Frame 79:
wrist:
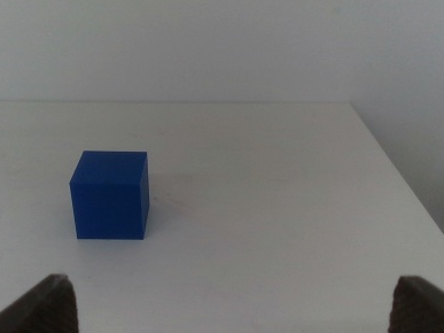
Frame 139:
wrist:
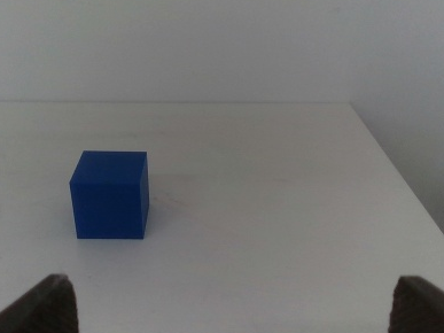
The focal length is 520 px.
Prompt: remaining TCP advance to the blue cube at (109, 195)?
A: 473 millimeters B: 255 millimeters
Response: B

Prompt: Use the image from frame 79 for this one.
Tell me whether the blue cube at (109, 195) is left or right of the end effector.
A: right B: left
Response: B

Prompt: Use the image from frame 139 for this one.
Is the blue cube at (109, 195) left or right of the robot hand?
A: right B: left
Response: B

